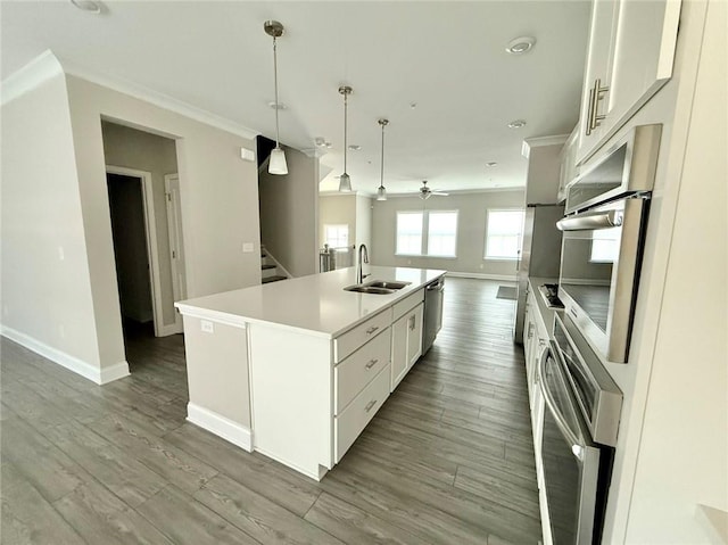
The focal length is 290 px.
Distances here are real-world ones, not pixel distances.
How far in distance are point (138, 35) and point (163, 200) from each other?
2.21 m

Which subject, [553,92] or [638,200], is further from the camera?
[553,92]

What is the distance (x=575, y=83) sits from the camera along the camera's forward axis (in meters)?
2.48

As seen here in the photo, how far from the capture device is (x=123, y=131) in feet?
11.3

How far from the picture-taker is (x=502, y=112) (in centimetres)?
311

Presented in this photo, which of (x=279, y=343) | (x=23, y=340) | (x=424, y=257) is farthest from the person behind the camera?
(x=424, y=257)

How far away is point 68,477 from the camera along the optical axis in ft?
5.42

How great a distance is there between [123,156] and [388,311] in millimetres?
3702

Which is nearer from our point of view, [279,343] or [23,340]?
[279,343]

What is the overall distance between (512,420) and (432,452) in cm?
75

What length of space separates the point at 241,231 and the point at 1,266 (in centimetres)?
287

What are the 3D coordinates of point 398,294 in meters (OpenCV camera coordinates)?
(0.28, 0.17, 2.34)

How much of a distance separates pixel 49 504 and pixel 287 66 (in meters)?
3.09

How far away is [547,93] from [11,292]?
6.20 m

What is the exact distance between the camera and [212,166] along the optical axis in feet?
11.4

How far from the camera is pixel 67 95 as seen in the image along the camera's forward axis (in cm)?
234

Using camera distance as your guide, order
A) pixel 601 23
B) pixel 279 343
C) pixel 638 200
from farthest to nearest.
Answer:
pixel 279 343 > pixel 601 23 > pixel 638 200

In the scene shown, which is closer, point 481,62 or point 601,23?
point 601,23

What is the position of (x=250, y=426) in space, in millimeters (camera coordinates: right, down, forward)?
(-715, 971, 1864)

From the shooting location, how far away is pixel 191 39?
2039mm

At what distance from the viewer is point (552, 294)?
81.7 inches

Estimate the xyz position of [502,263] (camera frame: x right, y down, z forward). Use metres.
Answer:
(4.08, -0.27, 8.71)

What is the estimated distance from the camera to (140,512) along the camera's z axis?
4.75 ft
